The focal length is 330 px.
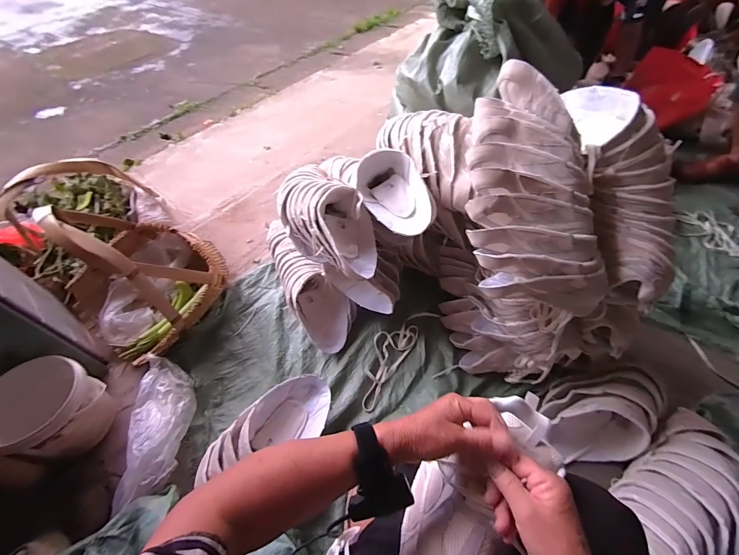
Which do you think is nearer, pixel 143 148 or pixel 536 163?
pixel 536 163

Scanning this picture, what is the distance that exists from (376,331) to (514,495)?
658 millimetres

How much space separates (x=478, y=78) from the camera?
109.6 cm

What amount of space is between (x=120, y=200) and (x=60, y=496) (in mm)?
863

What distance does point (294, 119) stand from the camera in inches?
80.34

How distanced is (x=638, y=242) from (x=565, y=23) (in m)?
1.304

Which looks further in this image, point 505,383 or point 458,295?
point 458,295

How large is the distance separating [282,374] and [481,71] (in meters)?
1.146

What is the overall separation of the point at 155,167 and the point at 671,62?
2556 mm

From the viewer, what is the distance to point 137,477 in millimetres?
660

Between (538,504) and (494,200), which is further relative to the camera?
(494,200)

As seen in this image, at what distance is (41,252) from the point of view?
3.428 feet

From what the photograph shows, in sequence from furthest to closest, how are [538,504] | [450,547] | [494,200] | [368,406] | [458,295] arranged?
[458,295], [368,406], [494,200], [450,547], [538,504]

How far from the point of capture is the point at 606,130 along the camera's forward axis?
27.49 inches

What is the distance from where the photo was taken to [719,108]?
1.498 meters

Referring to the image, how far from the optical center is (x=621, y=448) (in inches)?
29.34

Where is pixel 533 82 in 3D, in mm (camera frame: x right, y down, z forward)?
(305, -363, 615)

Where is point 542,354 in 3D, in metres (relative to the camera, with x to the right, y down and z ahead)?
(0.380, 0.169, 0.723)

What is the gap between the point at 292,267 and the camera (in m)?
1.002

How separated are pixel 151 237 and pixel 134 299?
8.19 inches

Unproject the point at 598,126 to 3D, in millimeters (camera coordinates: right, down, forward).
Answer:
(494, -325, 710)

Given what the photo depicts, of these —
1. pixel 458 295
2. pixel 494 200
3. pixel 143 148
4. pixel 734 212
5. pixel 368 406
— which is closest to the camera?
pixel 494 200

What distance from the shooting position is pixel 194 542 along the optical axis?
25.4 centimetres
